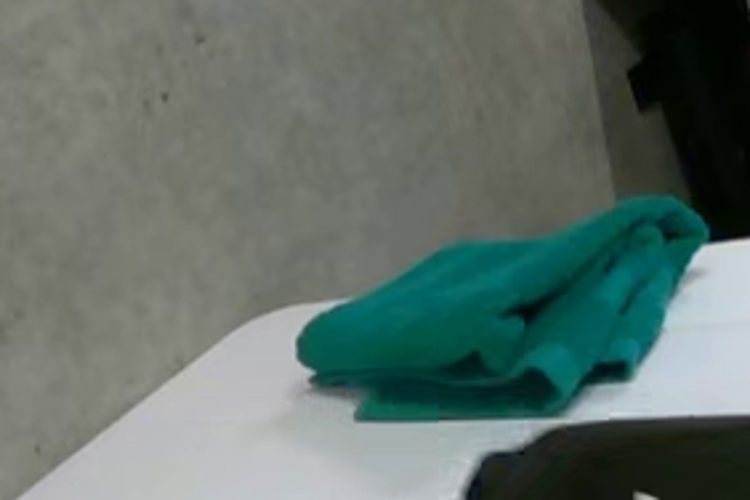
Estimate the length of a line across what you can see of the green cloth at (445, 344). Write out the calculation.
True size ≈ 24.6 cm
Endpoints: (313, 379), (676, 284)
Size in the image = √((676 − 313)² + (379 − 284)²) = 375 px
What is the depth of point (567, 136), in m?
1.578
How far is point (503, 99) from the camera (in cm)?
142.6
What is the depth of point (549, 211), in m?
1.482
